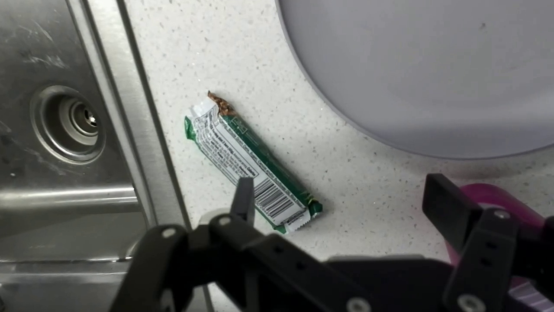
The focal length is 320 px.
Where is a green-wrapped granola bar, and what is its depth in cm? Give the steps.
Pixel: (233, 147)
Edges: (194, 106), (305, 223)
Apparent size = sqrt((305 - 194)**2 + (223 - 106)**2) = 161 px
Real size ~ 13.5 cm
Distance = focal length * real size / apparent size = 320 * 13.5 / 161 = 26.8 cm
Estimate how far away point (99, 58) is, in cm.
26.2
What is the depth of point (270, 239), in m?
0.095
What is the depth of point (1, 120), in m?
0.461
